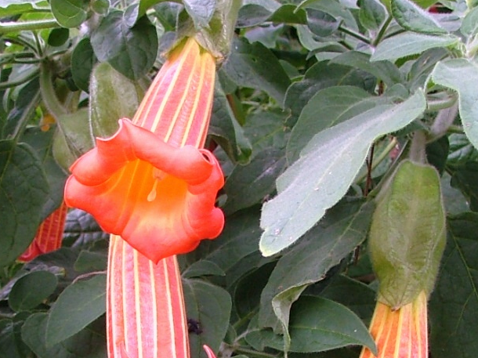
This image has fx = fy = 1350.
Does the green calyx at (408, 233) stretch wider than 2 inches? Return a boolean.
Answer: False
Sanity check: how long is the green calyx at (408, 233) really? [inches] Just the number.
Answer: 2.7
